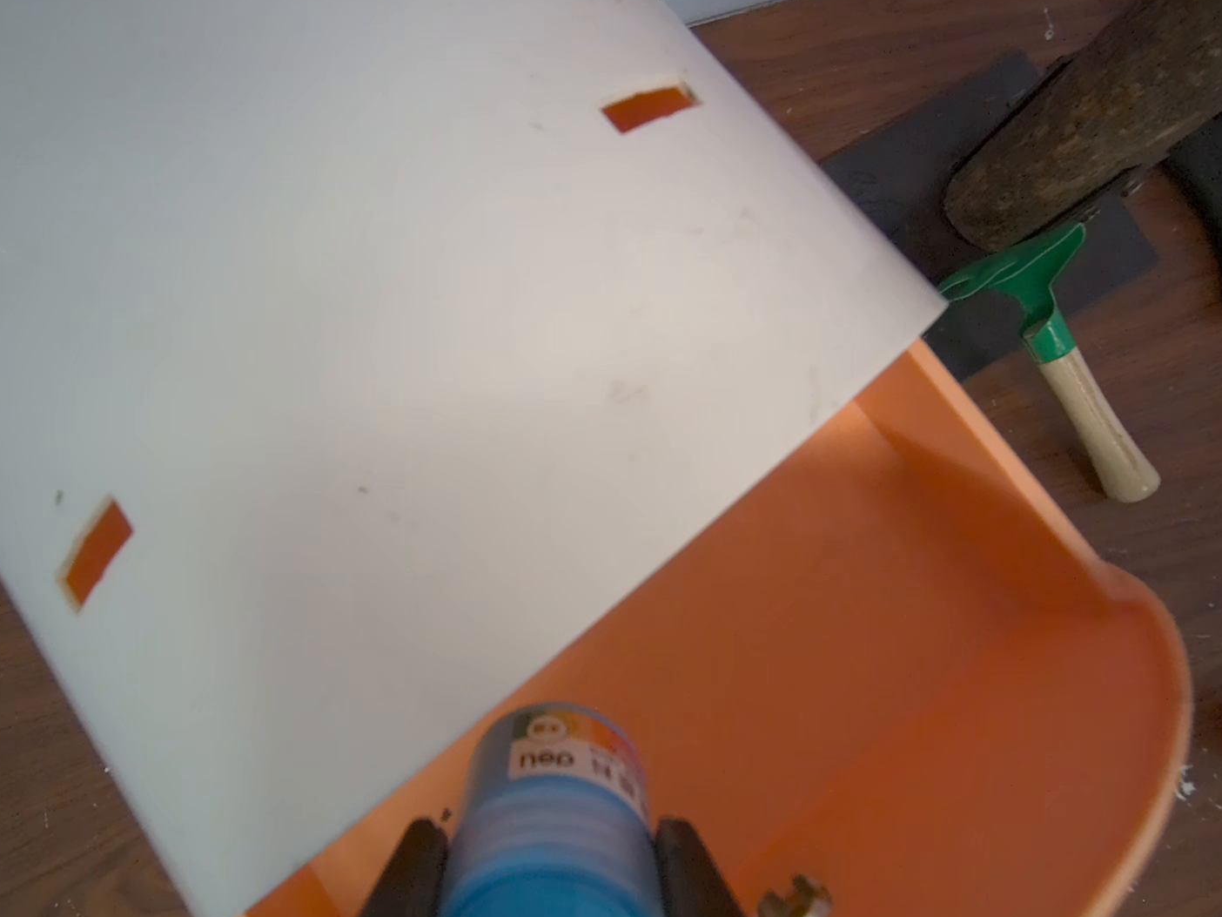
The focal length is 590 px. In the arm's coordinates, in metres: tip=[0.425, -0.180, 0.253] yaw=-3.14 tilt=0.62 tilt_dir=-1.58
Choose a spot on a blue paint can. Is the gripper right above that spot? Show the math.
Blue paint can: pixel (554, 844)
Going straight down, the gripper lands at: (545, 834)
Error right in the image ≈ 0.001 m
Error up in the image ≈ 0.006 m
Image right, in the arm's axes = (cos(yaw), sin(yaw)) = (cos(-3.14), sin(-3.14)) = (-1.000, -0.002)
Image up, in the arm's axes = (-sin(yaw), cos(yaw)) = (0.002, -1.000)
Move = error right · image right + error up · image up = 0.001 · (-1.000, -0.002) + 0.006 · (0.002, -1.000) = (-0.001, -0.006) m
Target = tip + move = (0.425, -0.180) + (-0.001, -0.006) = (0.424, -0.186) m
Length of the move = √((-0.001)² + (-0.006)²) = 0.006 m
Lined up (within 0.02 m)? 0.006 < 0.02, so yes
